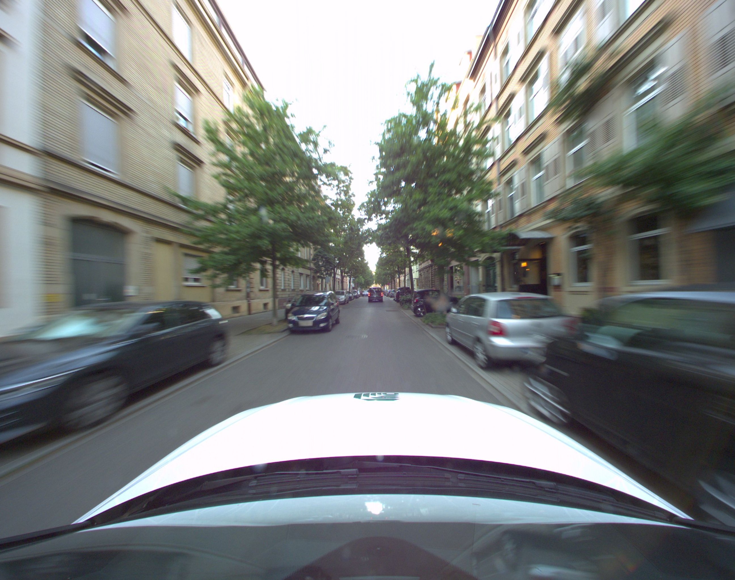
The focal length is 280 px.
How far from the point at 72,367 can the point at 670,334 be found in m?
5.60

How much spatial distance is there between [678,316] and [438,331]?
27.2 ft

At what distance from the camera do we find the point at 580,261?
9.64 m

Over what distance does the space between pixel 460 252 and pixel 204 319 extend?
30.8ft

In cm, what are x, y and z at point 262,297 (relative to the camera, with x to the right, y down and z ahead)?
(-787, 62, 1959)

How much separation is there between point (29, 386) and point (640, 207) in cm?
1141

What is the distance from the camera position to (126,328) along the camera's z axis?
3942 millimetres

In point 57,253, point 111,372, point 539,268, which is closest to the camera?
point 111,372

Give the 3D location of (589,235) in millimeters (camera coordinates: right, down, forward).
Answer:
(6695, -1601, 8469)

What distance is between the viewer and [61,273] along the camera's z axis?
7.26 metres

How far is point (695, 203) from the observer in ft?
16.0

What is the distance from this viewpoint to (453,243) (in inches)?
461

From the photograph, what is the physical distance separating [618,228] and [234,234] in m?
11.7

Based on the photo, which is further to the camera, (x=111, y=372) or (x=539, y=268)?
(x=539, y=268)

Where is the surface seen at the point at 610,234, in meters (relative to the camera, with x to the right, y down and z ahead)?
(6.40, -1.45, 7.41)

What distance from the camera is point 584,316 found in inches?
108

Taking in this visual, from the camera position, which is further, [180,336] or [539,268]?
[539,268]

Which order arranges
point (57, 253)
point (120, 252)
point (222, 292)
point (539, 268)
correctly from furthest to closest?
point (222, 292)
point (539, 268)
point (120, 252)
point (57, 253)

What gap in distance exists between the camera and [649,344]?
2071 millimetres

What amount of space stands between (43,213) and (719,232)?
15.1 m

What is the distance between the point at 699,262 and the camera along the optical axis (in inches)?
223

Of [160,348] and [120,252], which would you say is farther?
[120,252]

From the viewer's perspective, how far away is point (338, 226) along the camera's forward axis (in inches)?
452
